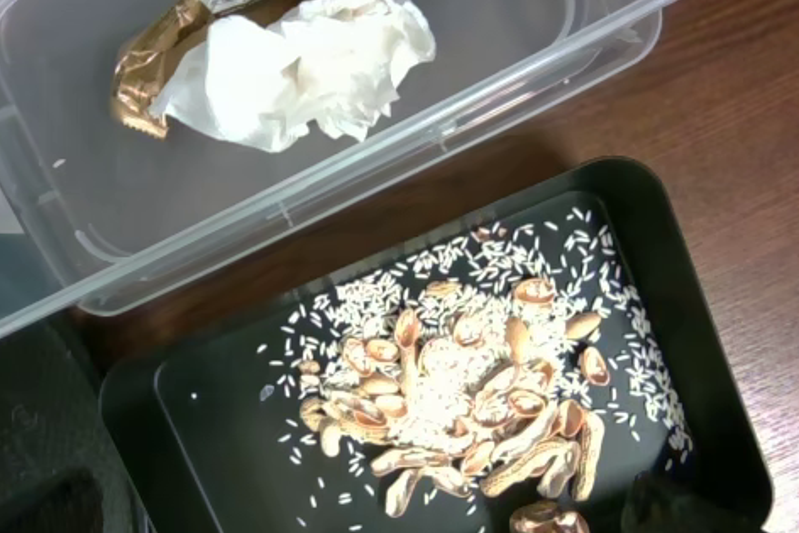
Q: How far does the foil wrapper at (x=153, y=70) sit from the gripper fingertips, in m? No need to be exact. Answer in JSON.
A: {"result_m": 0.22}
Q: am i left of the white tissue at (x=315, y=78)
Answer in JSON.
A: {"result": false}
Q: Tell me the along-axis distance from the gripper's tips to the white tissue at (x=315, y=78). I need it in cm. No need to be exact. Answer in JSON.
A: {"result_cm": 16}
